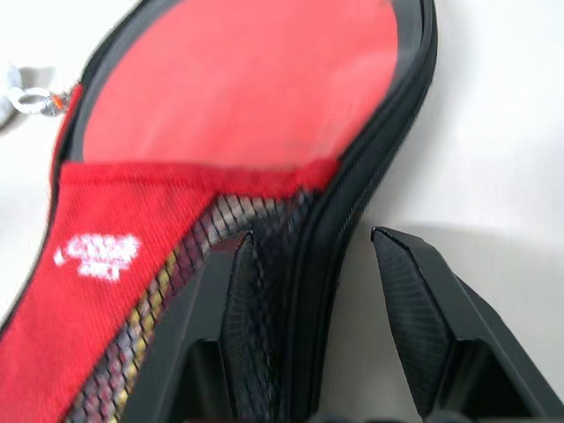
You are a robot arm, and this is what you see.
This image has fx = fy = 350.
### Is the point at (334, 68) or is the point at (364, 147) the farther one from the camera?
the point at (334, 68)

### If you measured from the camera, how much farther would the point at (72, 138) be than the point at (92, 358)?
approx. 8.7 cm

### How far do you reckon the point at (334, 68) is from the point at (364, 147)?
approx. 4.0 cm

